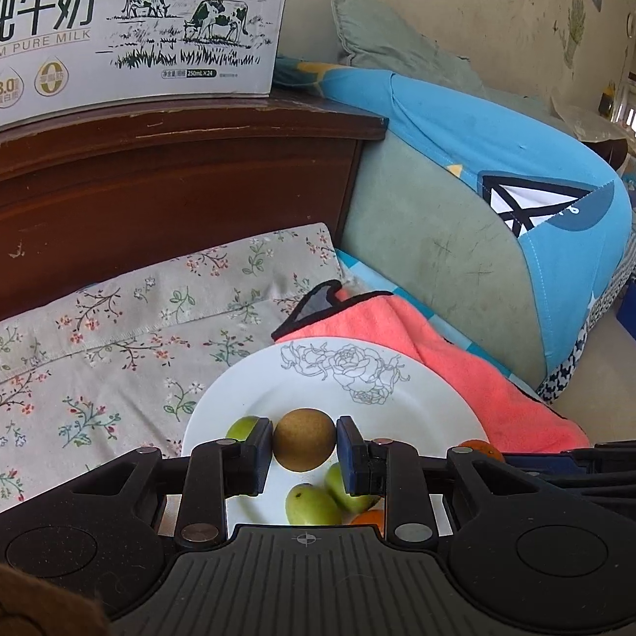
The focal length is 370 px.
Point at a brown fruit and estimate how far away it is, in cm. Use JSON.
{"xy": [306, 433], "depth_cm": 14.3}
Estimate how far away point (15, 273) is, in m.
0.232
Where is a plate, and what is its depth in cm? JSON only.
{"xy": [390, 394], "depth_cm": 26.6}
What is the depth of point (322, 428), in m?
0.146
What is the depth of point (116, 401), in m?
0.232
